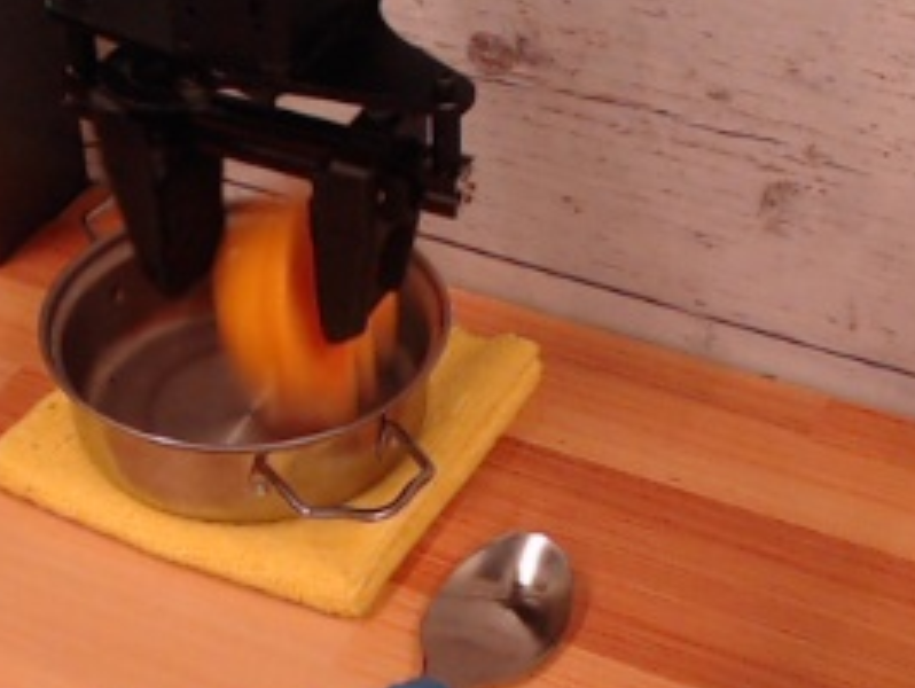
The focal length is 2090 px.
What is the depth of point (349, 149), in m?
0.449
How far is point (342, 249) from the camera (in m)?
0.462
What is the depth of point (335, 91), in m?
0.439
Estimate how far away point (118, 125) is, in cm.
46.9
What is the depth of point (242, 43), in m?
0.440
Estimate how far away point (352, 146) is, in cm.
45.0
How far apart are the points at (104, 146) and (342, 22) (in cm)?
6.2
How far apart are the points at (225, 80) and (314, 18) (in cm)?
2.3
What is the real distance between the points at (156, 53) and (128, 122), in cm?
1.8
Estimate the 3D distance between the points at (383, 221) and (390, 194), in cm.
0.6
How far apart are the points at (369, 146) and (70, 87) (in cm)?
7.9
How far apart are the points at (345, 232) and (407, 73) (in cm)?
3.7
